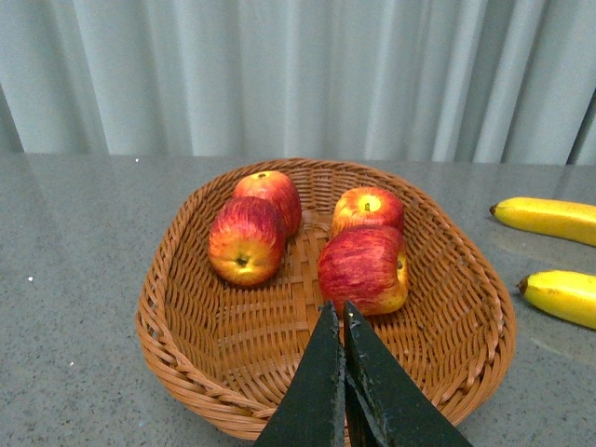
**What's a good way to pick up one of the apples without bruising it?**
Grip it gently around the sides

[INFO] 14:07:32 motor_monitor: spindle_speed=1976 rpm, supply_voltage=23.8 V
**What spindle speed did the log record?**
The log recorded a spindle speed of 1976 rpm.

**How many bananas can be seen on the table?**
Two bananas

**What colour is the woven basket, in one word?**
Brown

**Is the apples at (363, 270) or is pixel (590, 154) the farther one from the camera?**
pixel (590, 154)

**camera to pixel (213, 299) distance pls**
about 11.8 inches

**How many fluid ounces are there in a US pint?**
There are 16 US fluid ounces in a US pint.

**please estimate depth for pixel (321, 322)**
about 3.4 inches

